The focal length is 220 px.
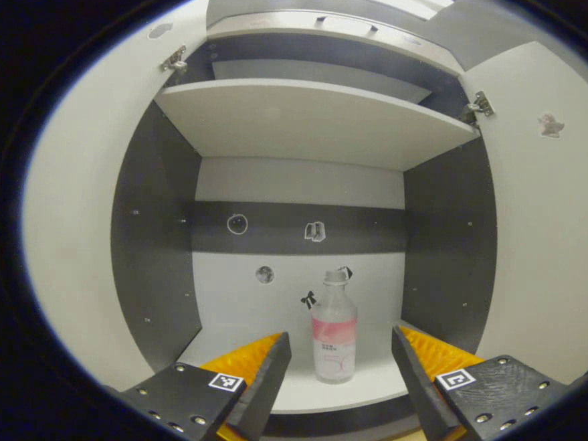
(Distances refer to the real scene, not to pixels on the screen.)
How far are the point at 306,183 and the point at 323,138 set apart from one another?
140mm

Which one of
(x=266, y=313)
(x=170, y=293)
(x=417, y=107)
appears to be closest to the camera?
(x=417, y=107)

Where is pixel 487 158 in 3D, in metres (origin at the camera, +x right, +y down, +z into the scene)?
(0.304, -0.119, 0.224)

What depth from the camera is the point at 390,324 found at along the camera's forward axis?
0.451m

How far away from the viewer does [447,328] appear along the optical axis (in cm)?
28.9

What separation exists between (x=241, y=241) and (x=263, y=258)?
2.47 inches

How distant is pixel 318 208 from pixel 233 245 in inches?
8.37

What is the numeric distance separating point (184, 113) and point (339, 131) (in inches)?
10.37

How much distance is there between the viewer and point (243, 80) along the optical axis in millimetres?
213

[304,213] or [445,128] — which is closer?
[445,128]

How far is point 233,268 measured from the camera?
456 millimetres

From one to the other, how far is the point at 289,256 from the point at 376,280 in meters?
0.227

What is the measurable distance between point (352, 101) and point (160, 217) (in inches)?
13.66

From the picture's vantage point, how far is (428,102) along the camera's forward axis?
1.221ft

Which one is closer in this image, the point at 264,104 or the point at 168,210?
the point at 264,104

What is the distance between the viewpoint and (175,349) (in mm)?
271

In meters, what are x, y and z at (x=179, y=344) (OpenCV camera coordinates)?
(-0.230, 0.253, 0.294)

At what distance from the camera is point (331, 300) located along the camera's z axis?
245 millimetres

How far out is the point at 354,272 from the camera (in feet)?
1.565

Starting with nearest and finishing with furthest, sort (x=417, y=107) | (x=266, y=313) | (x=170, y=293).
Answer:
(x=417, y=107)
(x=170, y=293)
(x=266, y=313)

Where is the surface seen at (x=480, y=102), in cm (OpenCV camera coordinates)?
(30.0, -23.9, 20.2)

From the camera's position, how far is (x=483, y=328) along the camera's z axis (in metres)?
0.196

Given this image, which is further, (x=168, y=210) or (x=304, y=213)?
(x=304, y=213)
